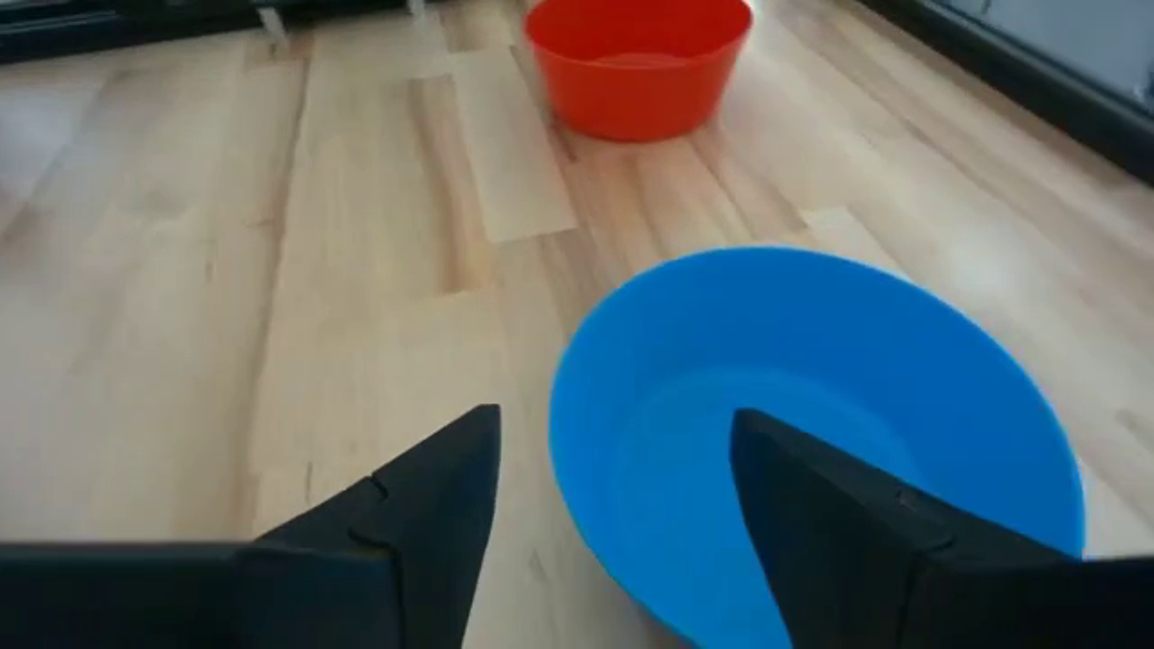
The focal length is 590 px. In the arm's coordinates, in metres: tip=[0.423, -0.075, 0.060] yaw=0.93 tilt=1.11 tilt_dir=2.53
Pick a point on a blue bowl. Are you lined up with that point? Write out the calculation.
Blue bowl: at (787, 332)
Going straight down, the gripper lands at: (626, 574)
Offset right in the image ≈ 0.057 m
Offset up in the image ≈ 0.069 m
Image right, in the arm's axes = (cos(yaw), sin(yaw)) = (cos(0.93), sin(0.93)) = (0.598, 0.802)
Image up, in the arm's axes = (-sin(yaw), cos(yaw)) = (-0.802, 0.598)
Move = offset right * image right + offset up * image up = 0.057 * (0.598, 0.802) + 0.069 * (-0.802, 0.598) = (-0.021, 0.087) m
Target = tip + move = (0.423, -0.075) + (-0.021, 0.087) = (0.402, 0.012) m
Distance to move = sqrt((-0.021)^2 + 0.087^2) = 0.089 m
Lined up (within 0.02 m)? 0.089 >= 0.02, so no
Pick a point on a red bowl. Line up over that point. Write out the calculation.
Red bowl: at (610, 89)
Going straight down, the gripper lands at: (626, 574)
Offset right in the image ≈ 0.006 m (as if seen from straight overhead; perspective puts the point's pixel left of the landing spot)
Offset up in the image ≈ 0.216 m
Image right, in the arm's axes = (cos(yaw), sin(yaw)) = (cos(0.93), sin(0.93)) = (0.598, 0.802)
Image up, in the arm's axes = (-sin(yaw), cos(yaw)) = (-0.802, 0.598)
Move = offset right * image right + offset up * image up = 0.006 * (0.598, 0.802) + 0.216 * (-0.802, 0.598) = (-0.170, 0.134) m
Target = tip + move = (0.423, -0.075) + (-0.170, 0.134) = (0.253, 0.059) m
Distance to move = sqrt((-0.170)^2 + 0.134^2) = 0.216 m
Lined up to begin with (within 0.02 m)? 0.216 >= 0.02, so no
